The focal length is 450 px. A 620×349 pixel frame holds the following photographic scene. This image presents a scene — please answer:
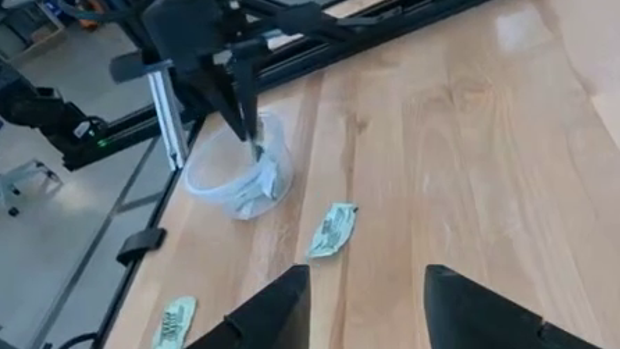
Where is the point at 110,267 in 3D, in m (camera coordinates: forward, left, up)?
(2.136, 0.947, -0.445)

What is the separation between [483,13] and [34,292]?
2.601 meters

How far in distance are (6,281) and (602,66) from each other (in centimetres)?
310.1

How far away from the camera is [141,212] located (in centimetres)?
239.2

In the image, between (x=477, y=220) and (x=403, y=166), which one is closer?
(x=477, y=220)

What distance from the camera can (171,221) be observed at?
47.8cm

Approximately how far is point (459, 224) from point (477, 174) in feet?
0.150

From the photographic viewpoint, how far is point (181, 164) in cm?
55.7

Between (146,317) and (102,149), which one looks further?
(102,149)

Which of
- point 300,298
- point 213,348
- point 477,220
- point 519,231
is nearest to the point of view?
point 213,348

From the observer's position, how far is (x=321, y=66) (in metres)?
0.564

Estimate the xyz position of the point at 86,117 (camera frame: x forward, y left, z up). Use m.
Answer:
(0.717, 0.348, 0.088)

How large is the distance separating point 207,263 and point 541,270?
0.881ft

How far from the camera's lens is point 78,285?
216.9 centimetres

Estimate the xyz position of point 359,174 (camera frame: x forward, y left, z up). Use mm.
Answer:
(386, -42, -1)

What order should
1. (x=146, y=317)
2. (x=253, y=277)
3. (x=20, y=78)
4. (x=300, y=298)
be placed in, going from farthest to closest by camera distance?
(x=20, y=78)
(x=146, y=317)
(x=253, y=277)
(x=300, y=298)

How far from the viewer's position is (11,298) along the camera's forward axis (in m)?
2.427

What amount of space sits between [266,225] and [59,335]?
199.9 cm

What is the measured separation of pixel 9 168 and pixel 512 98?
13.692 ft

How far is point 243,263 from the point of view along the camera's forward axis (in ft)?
1.229

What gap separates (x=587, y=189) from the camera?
27.0 cm

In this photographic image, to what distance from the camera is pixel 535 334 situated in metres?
0.067

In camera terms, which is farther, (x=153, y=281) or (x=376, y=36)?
(x=376, y=36)
